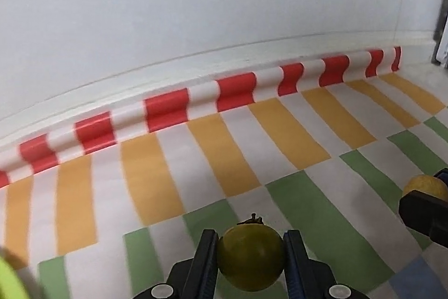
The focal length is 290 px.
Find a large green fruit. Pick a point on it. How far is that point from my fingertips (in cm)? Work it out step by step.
Where the fingertips would meet: at (249, 240), depth: about 13.1 cm
Large green fruit: at (249, 251), depth: about 10.4 cm
Ahead = object depth - fingertip depth = 10.4 - 13.1 = -2.7 cm
Right of the fingertips: about 0.0 cm
Down from the fingertips: about -0.3 cm
Distance = sqrt(ahead^2 + right^2 + down^2) = sqrt((-2.7)^2 + 0.0^2 + (-0.3)^2) = 2.7 cm
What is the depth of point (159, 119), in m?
0.274
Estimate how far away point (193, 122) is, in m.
0.287
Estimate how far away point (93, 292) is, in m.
0.159
